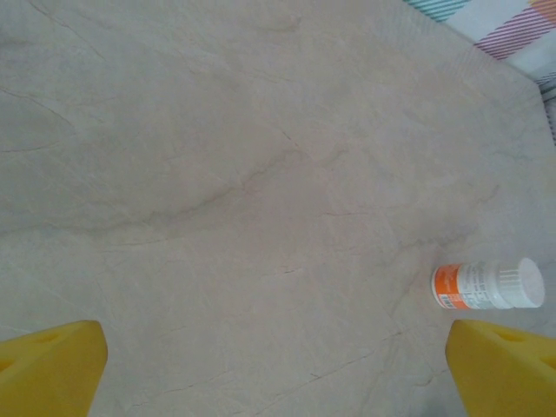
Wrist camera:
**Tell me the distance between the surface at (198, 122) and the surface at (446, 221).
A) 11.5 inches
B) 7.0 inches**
A

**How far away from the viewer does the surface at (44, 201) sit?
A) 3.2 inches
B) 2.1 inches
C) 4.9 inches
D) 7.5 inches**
D

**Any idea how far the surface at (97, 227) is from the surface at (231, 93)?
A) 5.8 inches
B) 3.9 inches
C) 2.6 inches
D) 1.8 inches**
A

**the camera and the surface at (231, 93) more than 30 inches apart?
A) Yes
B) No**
B

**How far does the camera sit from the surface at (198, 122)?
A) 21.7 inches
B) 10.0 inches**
B

